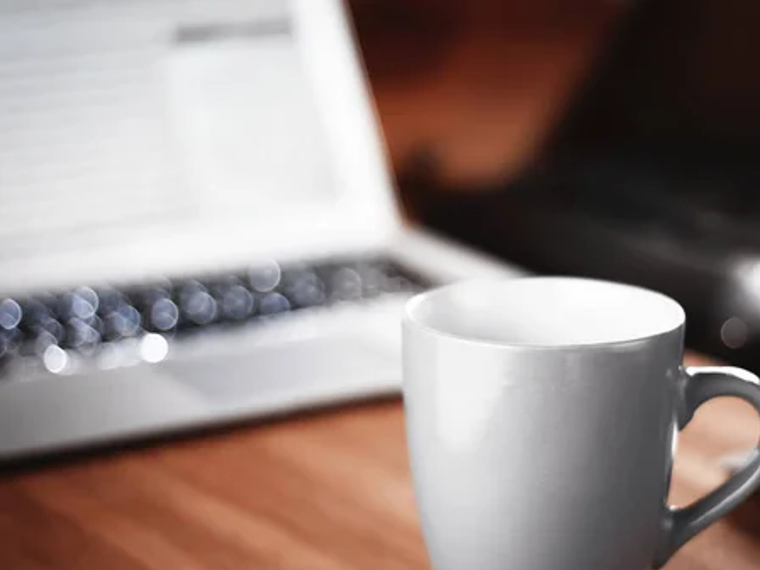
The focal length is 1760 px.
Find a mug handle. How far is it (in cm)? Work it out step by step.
Position in the image: (745, 475)
Edge pixels: (662, 565), (745, 370)
Apparent size = sqrt((745 - 662)^2 + (565 - 370)^2) = 212 px
True size: about 6.6 cm
Distance = focal length * true size / apparent size = 1760 * 6.6 / 212 = 54.8 cm
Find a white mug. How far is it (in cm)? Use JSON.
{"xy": [557, 452], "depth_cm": 51.3}
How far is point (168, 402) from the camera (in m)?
0.704
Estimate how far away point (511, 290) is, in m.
0.574
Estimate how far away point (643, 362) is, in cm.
51.2
